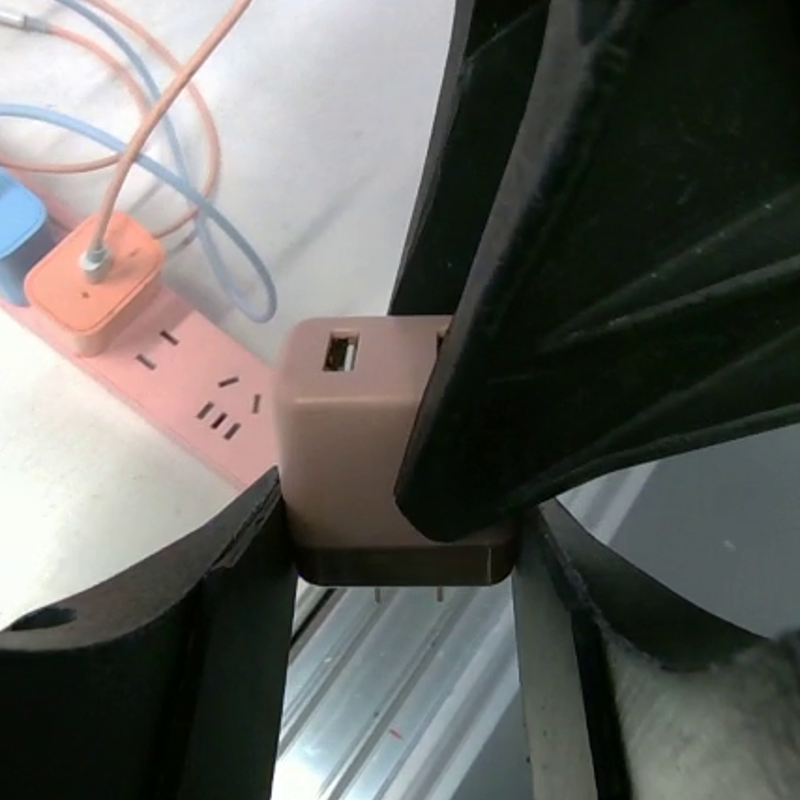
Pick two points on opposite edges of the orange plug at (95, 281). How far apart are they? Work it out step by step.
Real size ≈ 4.2 cm
Opposite edges: (53, 323), (146, 231)
Size in the image = √((146 − 53)² + (323 − 231)²) = 131 px
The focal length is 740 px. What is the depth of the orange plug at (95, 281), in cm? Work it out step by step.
Depth = focal length × real size / size in the image = 740 × 4.2 / 131 = 23.7 cm
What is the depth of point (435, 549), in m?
0.126
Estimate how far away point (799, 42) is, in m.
0.075
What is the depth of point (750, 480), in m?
0.389
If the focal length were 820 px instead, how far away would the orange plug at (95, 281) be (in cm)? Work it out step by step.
Depth = focal length × real size / size in the image = 820 × 4.2 / 131 = 26.3 cm
